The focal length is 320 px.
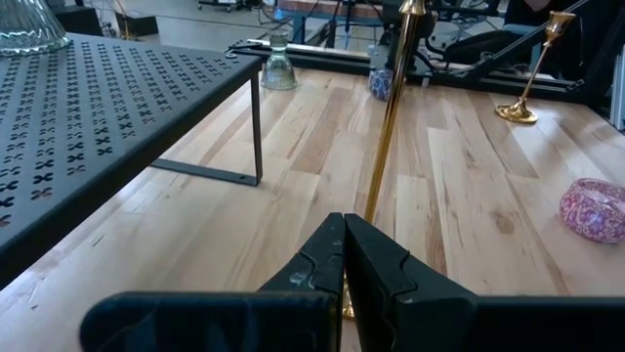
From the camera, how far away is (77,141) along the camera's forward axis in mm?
149

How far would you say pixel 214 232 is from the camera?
288 mm

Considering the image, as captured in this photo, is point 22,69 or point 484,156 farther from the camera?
point 484,156

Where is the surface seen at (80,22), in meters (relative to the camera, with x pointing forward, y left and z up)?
(2.795, 2.092, 1.390)

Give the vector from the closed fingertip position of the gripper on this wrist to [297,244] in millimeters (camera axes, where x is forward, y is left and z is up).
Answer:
(173, 26, -40)

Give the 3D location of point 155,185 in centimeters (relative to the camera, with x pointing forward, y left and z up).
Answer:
(33.8, 17.1, -0.7)

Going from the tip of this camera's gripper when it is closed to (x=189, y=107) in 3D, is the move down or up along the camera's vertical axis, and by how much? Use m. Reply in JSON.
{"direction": "up", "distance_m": 0.061}

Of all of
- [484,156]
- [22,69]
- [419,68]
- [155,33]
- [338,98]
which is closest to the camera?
[22,69]

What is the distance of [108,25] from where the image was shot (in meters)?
3.44

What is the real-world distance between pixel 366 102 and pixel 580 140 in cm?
34.0

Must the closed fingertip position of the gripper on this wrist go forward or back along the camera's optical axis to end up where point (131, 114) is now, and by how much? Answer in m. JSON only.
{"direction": "forward", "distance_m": 0.064}

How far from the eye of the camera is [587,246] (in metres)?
0.30

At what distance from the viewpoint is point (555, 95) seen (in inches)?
24.27

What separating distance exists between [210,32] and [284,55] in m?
3.94

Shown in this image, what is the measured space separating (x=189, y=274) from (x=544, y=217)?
1.166 ft

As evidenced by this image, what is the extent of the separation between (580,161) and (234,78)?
1.564 ft

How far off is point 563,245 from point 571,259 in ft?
0.06

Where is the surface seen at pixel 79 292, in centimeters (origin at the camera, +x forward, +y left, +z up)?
(23.1, 17.4, -8.4)

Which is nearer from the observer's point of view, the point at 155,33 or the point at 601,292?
the point at 601,292

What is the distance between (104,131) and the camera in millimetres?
158

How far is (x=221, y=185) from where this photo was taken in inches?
13.60

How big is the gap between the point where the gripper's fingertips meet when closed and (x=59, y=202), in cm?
10.5

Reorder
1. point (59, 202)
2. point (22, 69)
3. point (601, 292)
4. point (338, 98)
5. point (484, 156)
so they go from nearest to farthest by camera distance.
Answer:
point (59, 202) → point (22, 69) → point (601, 292) → point (484, 156) → point (338, 98)

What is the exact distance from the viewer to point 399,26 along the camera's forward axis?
0.61m

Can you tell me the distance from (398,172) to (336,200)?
0.10 m

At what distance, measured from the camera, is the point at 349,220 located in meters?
0.10

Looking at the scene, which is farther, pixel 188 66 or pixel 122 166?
pixel 188 66
